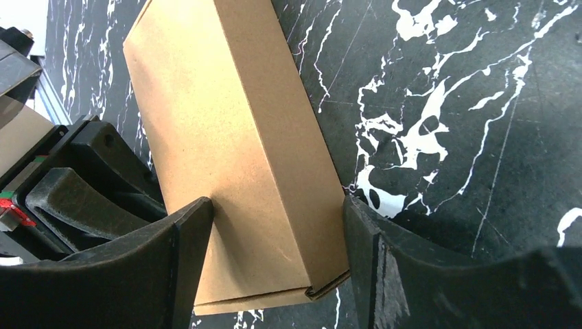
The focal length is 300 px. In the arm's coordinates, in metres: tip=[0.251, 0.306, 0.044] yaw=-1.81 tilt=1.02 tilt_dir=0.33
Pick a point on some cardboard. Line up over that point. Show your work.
Cardboard: pixel (237, 144)
Where the gripper would land: (275, 202)
Gap right in the image ≈ -0.003 m
Gap up in the image ≈ 0.030 m
Image right, in the arm's axes = (cos(yaw), sin(yaw)) = (cos(-1.81), sin(-1.81)) = (-0.237, -0.972)
Image up, in the arm's axes = (-sin(yaw), cos(yaw)) = (0.972, -0.237)
Move = gap right * image right + gap up * image up = -0.003 * (-0.237, -0.972) + 0.030 * (0.972, -0.237) = (0.030, -0.004) m
Target = tip + move = (0.251, 0.306) + (0.030, -0.004) = (0.281, 0.302) m
Length of the move = sqrt(0.030^2 + (-0.004)^2) = 0.030 m
Lined up before the move (within 0.02 m)? 0.030 >= 0.02, so no
